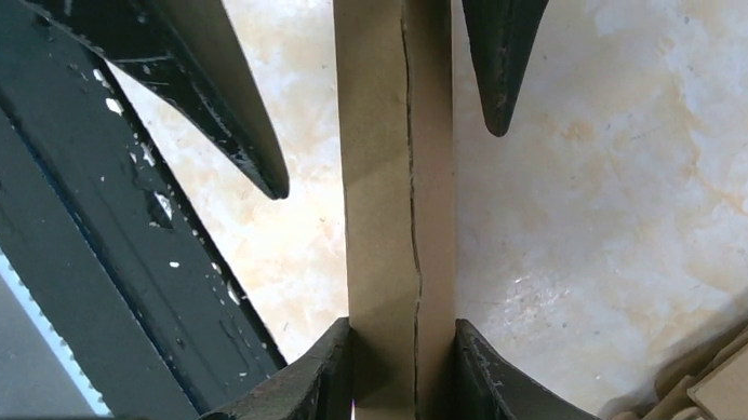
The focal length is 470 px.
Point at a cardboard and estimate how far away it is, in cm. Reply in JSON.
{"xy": [390, 32], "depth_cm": 11.6}
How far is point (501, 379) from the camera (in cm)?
9.4
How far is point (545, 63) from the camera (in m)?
0.24
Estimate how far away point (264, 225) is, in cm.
27.0
